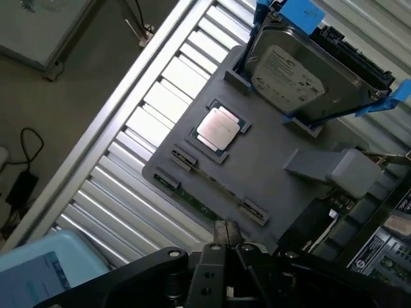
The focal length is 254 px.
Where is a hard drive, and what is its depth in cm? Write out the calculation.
Location: (302, 71)
Edges: (257, 32), (358, 107)
Apparent size = sqrt((358 - 257)**2 + (107 - 32)**2) = 126 px
True size ~ 9.9 cm
Distance = focal length * true size / apparent size = 254 * 9.9 / 126 = 20.0 cm
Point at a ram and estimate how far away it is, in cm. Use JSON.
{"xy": [203, 206], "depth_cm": 32.0}
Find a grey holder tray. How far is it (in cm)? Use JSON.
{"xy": [270, 173], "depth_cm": 32.1}
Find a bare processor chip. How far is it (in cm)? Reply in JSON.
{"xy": [218, 128], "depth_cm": 30.6}
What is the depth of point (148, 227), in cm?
33.5
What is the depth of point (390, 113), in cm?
32.4
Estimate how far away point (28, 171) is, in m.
1.208
